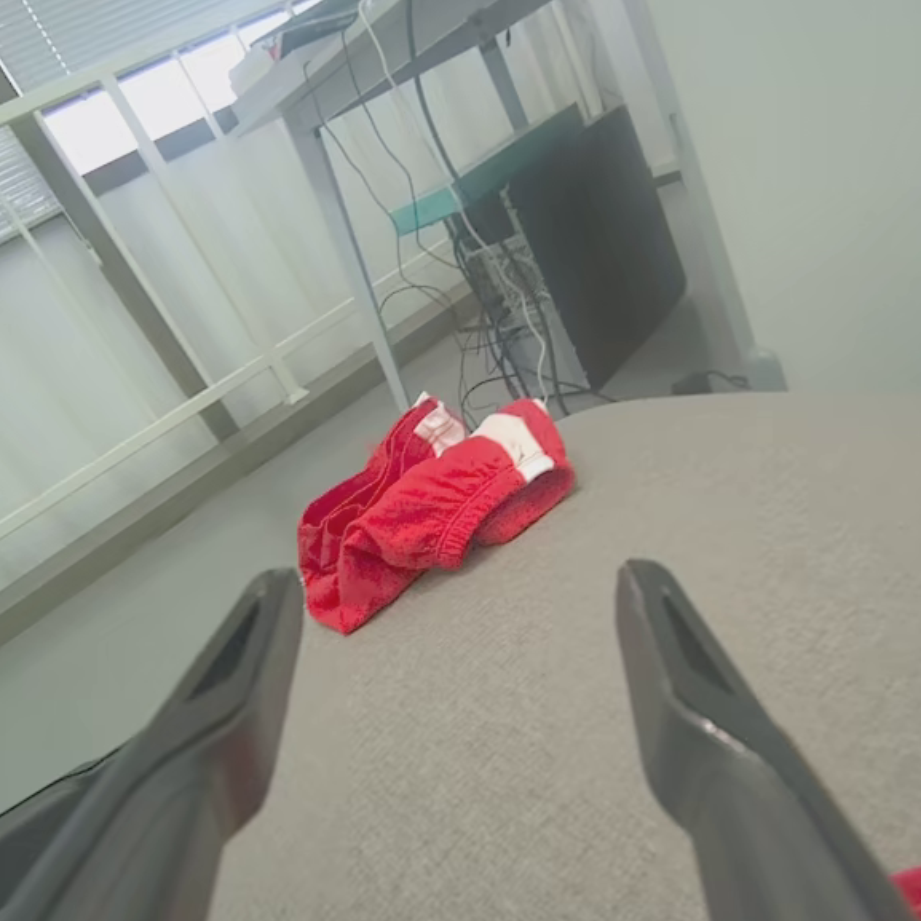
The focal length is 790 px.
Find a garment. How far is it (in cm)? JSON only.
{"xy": [482, 490], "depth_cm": 48.1}
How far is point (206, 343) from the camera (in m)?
2.49
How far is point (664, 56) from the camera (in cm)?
75.1
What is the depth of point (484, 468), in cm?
48.9
